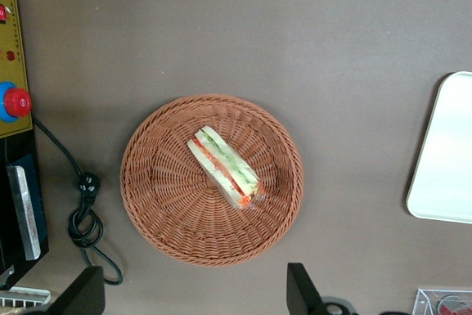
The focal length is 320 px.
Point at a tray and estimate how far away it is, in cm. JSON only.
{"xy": [459, 149], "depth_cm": 56.1}
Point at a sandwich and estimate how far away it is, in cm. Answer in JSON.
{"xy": [226, 167], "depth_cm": 45.6}
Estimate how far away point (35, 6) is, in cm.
48.6
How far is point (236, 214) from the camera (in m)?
0.565
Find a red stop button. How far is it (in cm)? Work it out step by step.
Location: (14, 101)
Opposite edges: (17, 87), (17, 116)
Size in the image = 116 − 87 = 29 px
Physical size ≈ 4.1 cm
Distance from the camera = focal length × physical size ÷ size in the image = 320 × 4.1 ÷ 29 = 45.2 cm
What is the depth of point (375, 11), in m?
0.502
